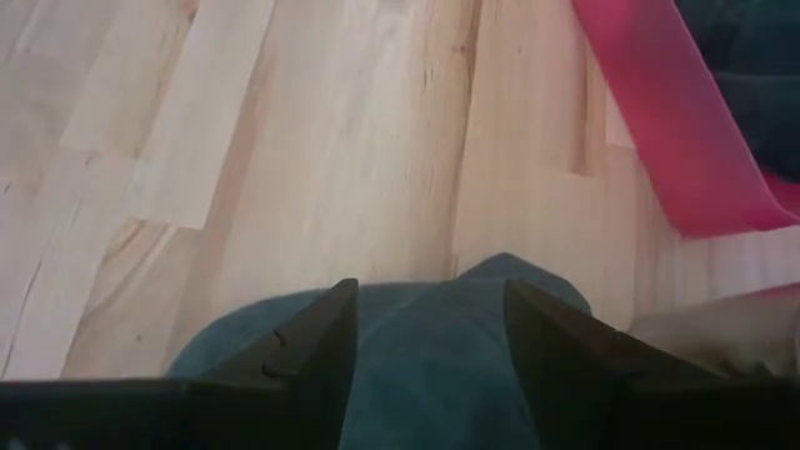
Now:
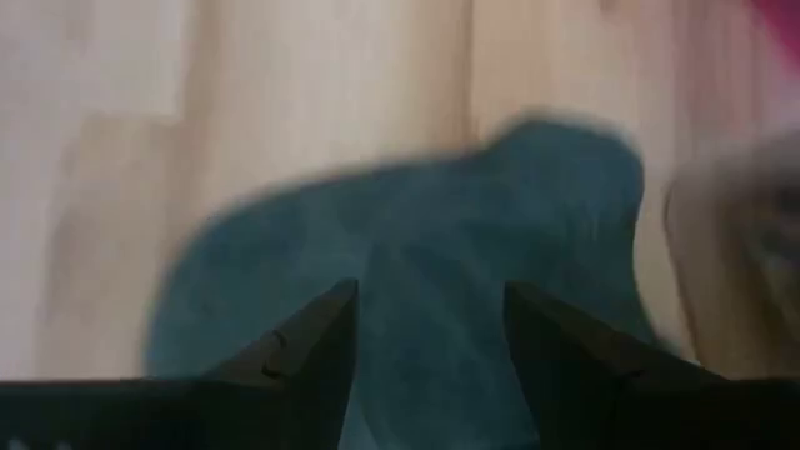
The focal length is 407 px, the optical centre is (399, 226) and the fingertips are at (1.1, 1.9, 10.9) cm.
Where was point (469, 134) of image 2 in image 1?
[449, 270]
